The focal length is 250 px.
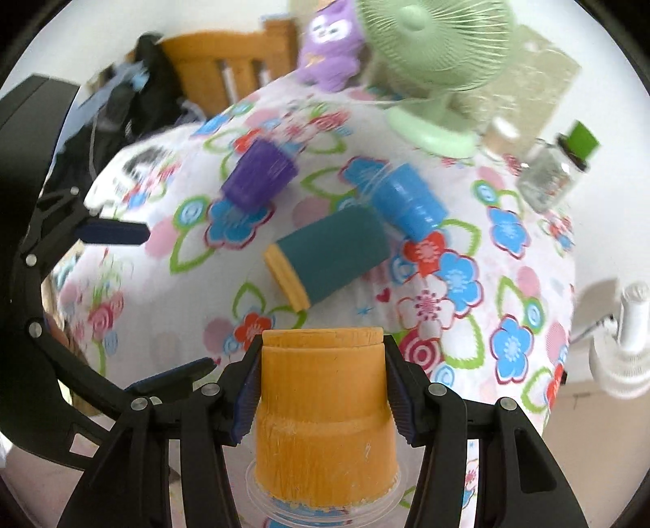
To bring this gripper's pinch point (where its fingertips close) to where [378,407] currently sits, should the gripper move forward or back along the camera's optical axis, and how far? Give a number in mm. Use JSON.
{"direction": "back", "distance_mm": 43}

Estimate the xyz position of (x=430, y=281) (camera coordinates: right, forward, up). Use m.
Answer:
(0.119, 0.260, -0.004)

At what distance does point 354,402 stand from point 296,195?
0.266 m

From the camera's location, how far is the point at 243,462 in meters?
0.187

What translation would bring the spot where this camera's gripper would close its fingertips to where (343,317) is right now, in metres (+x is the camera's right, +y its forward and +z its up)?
(0.020, 0.115, -0.003)

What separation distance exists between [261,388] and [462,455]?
0.251 feet

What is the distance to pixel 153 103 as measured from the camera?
0.569 m

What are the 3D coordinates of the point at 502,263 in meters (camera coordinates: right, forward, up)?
(0.239, 0.271, 0.019)

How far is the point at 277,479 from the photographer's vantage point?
0.075m

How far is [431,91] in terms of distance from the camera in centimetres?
29.8

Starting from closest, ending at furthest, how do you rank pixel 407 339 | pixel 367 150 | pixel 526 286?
pixel 407 339, pixel 526 286, pixel 367 150

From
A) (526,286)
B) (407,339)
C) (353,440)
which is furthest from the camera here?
(526,286)

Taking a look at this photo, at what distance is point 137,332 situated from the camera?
0.231m

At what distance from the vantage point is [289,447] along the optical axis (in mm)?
77

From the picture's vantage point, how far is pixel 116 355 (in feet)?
0.715

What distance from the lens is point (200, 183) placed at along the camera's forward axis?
0.309 meters

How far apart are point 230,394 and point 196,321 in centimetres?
19.7

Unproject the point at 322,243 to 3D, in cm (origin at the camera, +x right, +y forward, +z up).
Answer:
(0.0, 21.2, 2.9)

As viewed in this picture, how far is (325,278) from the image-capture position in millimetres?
210

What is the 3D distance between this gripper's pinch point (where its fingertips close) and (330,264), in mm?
94

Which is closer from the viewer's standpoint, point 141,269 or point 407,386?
point 407,386

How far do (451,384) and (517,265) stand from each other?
0.194 metres

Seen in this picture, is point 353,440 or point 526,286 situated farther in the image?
point 526,286

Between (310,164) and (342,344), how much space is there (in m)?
0.295

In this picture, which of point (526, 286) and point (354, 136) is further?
point (354, 136)

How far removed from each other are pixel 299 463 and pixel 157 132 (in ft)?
3.416

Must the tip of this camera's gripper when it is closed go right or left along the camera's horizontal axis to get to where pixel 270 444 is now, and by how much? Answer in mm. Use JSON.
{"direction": "left", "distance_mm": 22}
